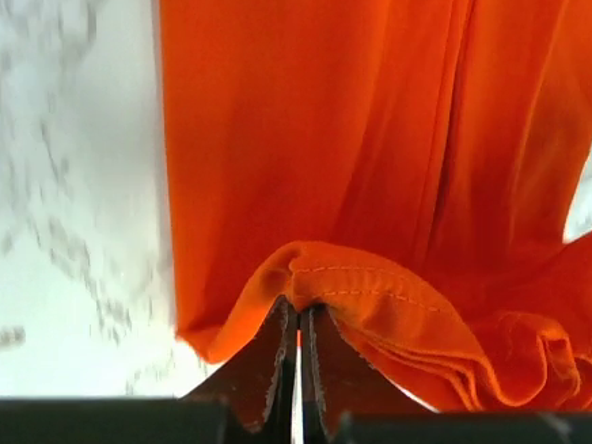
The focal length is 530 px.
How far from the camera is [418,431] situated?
32mm

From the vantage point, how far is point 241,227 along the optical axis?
19.4cm

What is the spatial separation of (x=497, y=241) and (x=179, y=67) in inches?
5.95

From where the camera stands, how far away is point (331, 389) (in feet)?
0.270

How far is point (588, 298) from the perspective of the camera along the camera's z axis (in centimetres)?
19.2

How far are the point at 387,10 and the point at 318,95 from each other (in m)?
0.036

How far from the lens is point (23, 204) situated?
16.6cm

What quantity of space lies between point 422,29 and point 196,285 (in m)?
0.124

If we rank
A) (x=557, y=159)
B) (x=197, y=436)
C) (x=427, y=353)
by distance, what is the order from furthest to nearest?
(x=557, y=159) → (x=427, y=353) → (x=197, y=436)

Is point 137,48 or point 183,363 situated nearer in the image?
point 137,48

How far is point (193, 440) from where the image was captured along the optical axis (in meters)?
0.032

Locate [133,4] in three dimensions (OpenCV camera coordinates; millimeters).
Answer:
(-47, -63, 156)

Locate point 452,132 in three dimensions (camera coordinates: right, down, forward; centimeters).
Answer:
(6.3, -3.6, 21.2)

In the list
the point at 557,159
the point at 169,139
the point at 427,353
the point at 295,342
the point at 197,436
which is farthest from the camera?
the point at 557,159

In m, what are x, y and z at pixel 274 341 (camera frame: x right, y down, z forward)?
(-0.004, 0.024, 0.106)

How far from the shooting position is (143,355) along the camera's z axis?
209mm

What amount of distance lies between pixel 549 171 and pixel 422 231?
0.073 m

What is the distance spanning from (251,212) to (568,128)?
0.500 ft

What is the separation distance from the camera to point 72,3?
5.89 inches

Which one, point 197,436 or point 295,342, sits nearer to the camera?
point 197,436

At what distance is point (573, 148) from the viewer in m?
0.247

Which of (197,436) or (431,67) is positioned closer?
(197,436)
